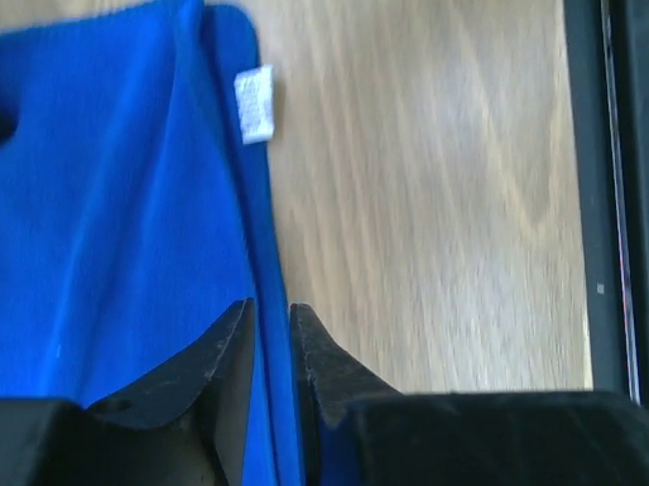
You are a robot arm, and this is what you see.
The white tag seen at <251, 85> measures 0.014m across.
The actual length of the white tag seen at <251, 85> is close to 0.028m.
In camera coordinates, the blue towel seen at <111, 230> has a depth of 0.207m.
